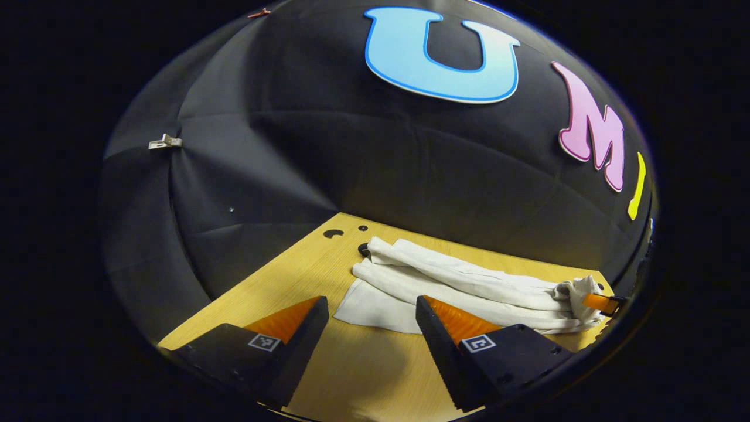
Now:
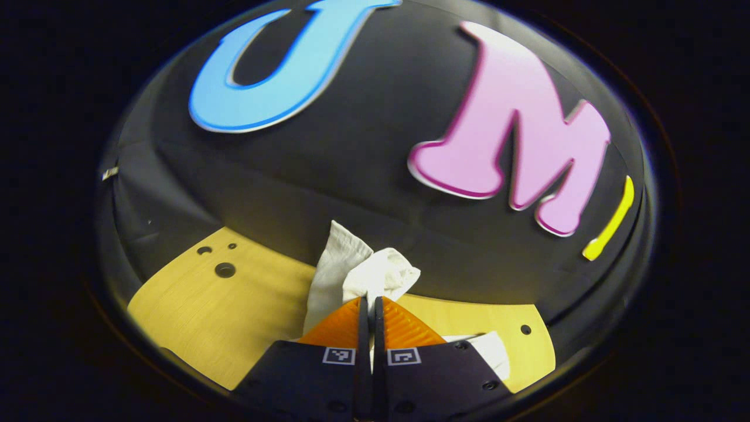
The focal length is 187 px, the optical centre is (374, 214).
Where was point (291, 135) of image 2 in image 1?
[499, 111]
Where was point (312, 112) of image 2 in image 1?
[512, 99]
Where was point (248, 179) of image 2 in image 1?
[445, 141]
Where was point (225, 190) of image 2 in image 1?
[398, 155]
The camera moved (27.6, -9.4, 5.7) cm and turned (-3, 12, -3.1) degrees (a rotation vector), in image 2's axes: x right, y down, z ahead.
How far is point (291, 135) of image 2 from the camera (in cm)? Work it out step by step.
Same point in image 1: (499, 111)
Lens distortion: too large to triangulate
Estimated depth ~ 19.4 cm
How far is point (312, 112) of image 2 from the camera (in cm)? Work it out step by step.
Same point in image 1: (512, 99)
Lens distortion: too large to triangulate
Estimated depth ~ 17.5 cm
